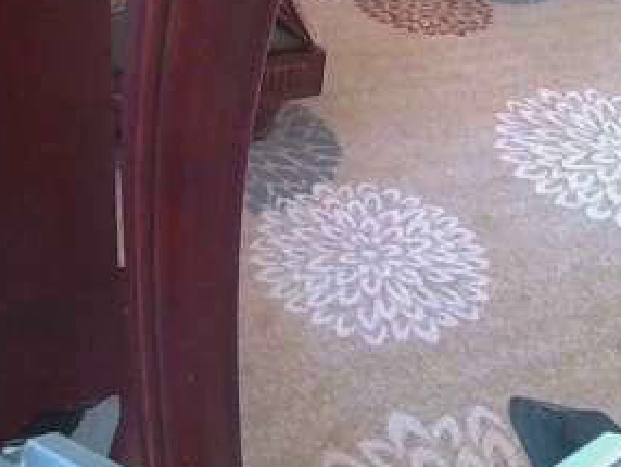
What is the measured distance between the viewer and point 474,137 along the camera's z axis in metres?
1.439

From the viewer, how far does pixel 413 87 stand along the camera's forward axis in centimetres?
155.8

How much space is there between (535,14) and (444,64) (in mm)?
371

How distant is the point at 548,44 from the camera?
176.2 cm

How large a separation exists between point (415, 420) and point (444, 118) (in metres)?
0.673

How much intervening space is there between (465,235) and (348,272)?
20.0 centimetres

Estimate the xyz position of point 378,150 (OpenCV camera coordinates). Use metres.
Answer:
(0.110, -0.134, 1.378)

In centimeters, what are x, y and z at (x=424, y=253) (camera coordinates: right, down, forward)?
(15.7, 2.7, 118.9)

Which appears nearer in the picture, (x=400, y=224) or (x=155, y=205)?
(x=155, y=205)

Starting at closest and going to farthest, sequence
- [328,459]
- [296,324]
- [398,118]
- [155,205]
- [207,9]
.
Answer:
[207,9]
[155,205]
[328,459]
[296,324]
[398,118]

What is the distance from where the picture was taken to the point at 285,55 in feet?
4.083

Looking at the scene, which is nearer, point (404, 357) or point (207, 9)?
point (207, 9)

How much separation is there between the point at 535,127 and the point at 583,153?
0.317 feet

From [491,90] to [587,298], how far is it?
557 millimetres

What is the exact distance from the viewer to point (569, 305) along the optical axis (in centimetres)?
113.5

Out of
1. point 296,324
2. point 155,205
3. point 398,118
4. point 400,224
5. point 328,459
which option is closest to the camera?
point 155,205

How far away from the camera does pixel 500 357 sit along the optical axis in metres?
1.050

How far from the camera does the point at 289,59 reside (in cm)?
124.8

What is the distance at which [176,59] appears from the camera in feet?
1.353

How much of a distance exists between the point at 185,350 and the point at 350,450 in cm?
40.8

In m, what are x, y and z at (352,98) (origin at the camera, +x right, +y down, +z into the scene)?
(0.074, -0.237, 1.499)

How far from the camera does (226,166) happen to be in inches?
19.16

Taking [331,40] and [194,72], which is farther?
[331,40]
